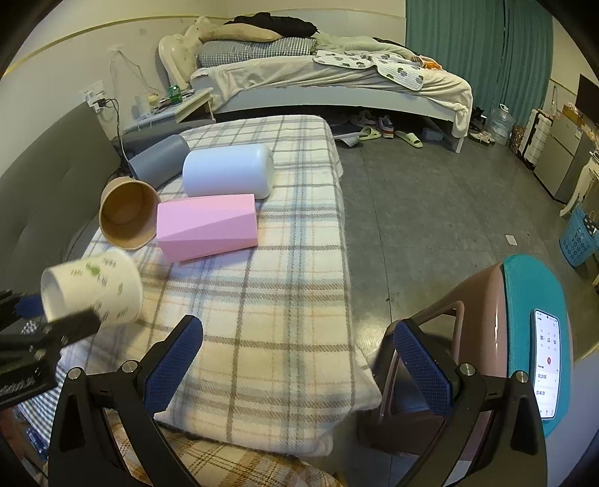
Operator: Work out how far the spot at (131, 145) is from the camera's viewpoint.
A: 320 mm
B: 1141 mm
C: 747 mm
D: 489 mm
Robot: C
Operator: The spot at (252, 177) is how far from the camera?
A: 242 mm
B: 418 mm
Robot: A
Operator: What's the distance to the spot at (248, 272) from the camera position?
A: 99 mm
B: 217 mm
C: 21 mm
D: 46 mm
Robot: B
